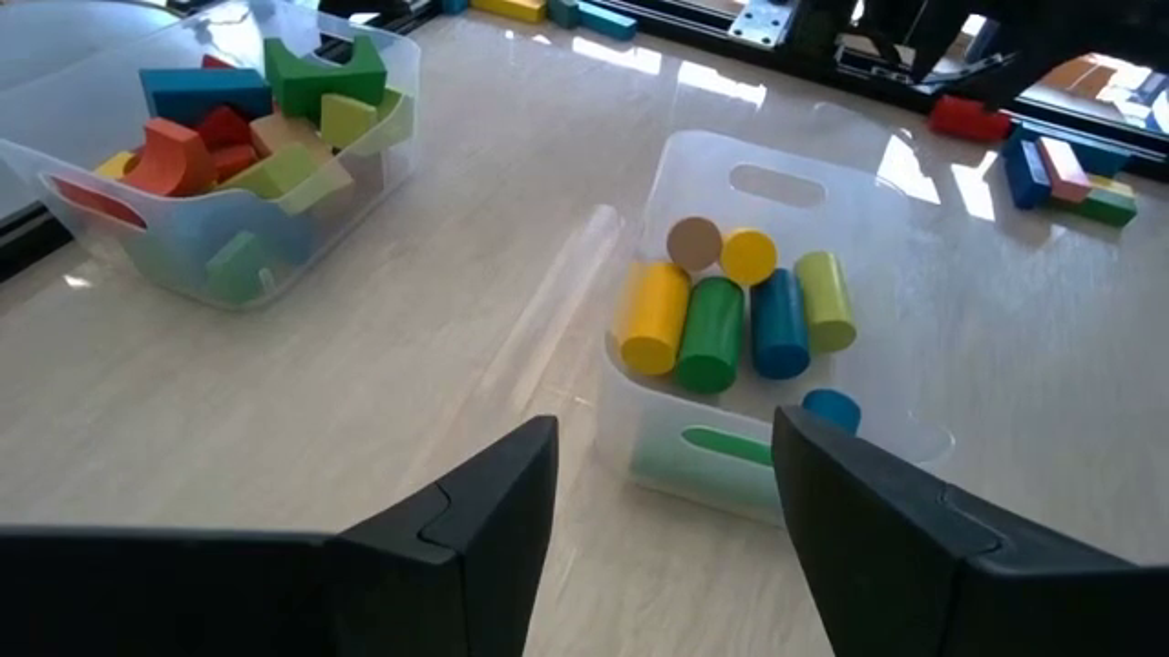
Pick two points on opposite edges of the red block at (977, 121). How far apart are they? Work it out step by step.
Actual span: about 7.0 cm
Endpoints: (932, 111), (1008, 128)
Span in the image = sqrt((1008 - 932)^2 + (128 - 111)^2) = 78 px
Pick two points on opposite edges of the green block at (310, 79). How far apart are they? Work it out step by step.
Actual span: about 6.4 cm
Endpoints: (269, 81), (386, 76)
Span in the image = sqrt((386 - 269)^2 + (81 - 76)^2) = 117 px
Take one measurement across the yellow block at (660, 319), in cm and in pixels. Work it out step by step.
Actual span: about 3.5 cm
Endpoints: (620, 311), (683, 324)
Span in the image = sqrt((683 - 620)^2 + (324 - 311)^2) = 64 px
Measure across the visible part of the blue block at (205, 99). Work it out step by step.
Actual span: about 2.7 cm
Endpoints: (205, 70), (206, 115)
Span in the image = sqrt((206 - 205)^2 + (115 - 70)^2) = 45 px
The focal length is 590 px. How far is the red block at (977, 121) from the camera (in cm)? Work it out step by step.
Depth = focal length * actual span / span in the image = 590 * 7.0 / 78 = 52.9 cm
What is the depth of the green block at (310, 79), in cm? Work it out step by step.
Depth = focal length * actual span / span in the image = 590 * 6.4 / 117 = 32.3 cm
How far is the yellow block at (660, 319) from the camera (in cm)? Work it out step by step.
Depth = focal length * actual span / span in the image = 590 * 3.5 / 64 = 32.3 cm
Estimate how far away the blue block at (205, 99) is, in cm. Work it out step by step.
Depth = focal length * actual span / span in the image = 590 * 2.7 / 45 = 35.4 cm
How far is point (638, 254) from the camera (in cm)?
35.4
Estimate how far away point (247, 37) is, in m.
0.403
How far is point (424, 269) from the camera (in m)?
0.355
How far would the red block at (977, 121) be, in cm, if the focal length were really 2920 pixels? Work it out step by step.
Depth = focal length * actual span / span in the image = 2920 * 7.0 / 78 = 262.1 cm
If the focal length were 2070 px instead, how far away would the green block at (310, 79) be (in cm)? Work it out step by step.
Depth = focal length * actual span / span in the image = 2070 * 6.4 / 117 = 113.2 cm
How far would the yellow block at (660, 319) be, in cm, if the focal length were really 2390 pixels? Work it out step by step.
Depth = focal length * actual span / span in the image = 2390 * 3.5 / 64 = 130.7 cm
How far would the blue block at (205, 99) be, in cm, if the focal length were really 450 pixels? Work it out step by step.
Depth = focal length * actual span / span in the image = 450 * 2.7 / 45 = 27.0 cm
